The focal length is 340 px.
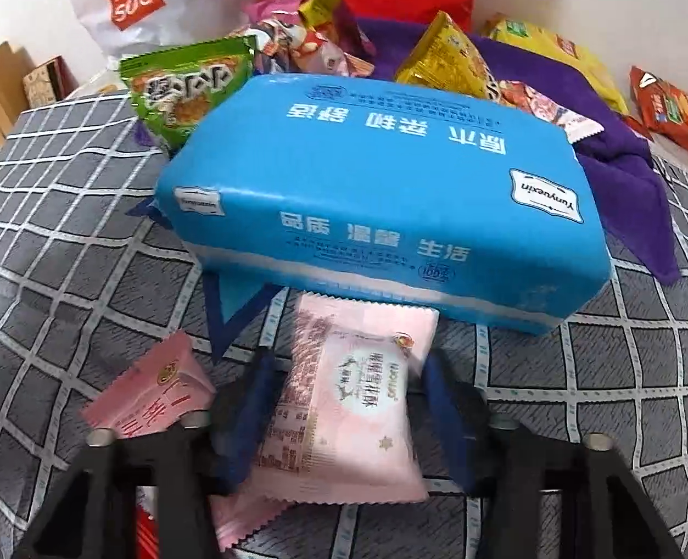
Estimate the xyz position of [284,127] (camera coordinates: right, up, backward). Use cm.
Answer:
(-2.1, 5.2, -10.7)

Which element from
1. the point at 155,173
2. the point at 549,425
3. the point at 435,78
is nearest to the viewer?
the point at 549,425

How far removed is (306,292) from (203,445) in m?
0.08

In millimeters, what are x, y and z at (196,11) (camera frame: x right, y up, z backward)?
(-169, 299, -264)

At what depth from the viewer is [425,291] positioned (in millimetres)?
115

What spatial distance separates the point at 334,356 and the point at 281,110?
90 millimetres

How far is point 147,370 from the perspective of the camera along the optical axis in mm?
103

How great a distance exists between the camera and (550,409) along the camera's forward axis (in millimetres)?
110

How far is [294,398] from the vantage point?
101 millimetres

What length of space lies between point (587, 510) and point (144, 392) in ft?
0.43

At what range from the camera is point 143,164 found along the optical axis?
0.622 ft

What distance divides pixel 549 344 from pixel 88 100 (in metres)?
0.43

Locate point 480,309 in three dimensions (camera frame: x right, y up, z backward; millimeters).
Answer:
(50, -11, -117)

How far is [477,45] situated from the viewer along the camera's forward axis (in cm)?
25.4

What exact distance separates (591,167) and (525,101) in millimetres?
98

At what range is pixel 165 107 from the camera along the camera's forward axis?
12.2 centimetres

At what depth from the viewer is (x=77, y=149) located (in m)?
0.21

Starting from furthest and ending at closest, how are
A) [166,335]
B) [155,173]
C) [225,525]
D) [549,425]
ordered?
[155,173]
[166,335]
[549,425]
[225,525]

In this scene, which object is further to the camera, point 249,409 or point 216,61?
point 216,61

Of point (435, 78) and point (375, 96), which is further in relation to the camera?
point (435, 78)

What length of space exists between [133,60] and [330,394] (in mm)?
178

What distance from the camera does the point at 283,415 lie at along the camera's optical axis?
0.10 m

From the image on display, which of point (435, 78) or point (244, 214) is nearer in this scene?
point (244, 214)
